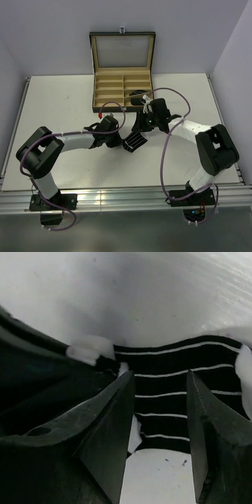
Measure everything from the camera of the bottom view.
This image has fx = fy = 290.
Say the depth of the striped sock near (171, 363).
20.6 centimetres
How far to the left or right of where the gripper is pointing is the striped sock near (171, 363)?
Right by 0.6 centimetres
